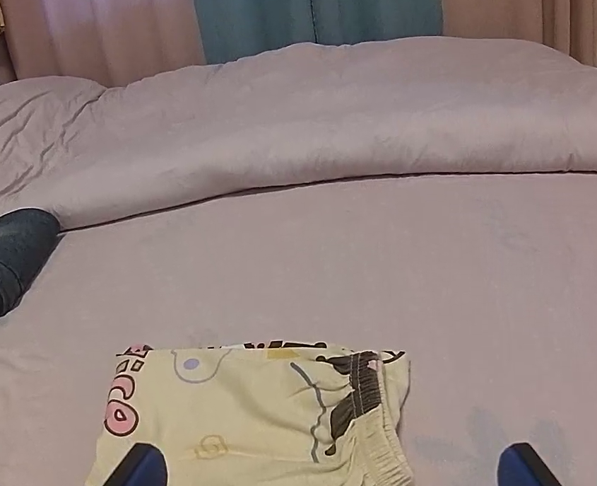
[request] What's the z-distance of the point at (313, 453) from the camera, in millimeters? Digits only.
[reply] 243
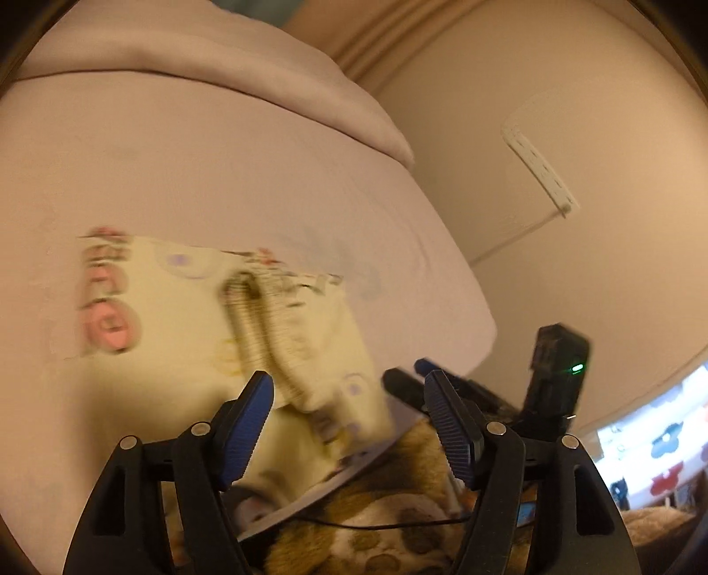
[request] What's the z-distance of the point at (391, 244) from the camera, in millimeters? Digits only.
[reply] 483
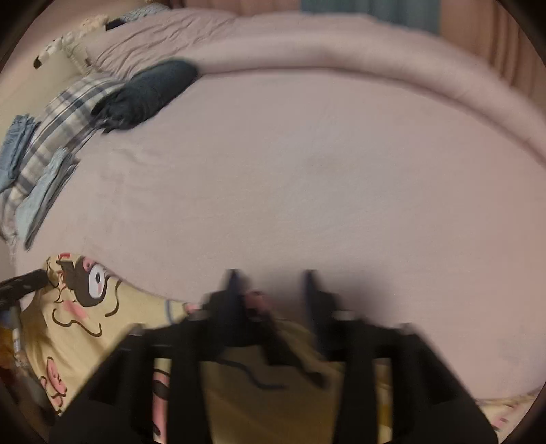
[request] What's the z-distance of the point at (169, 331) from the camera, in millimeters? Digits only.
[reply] 70
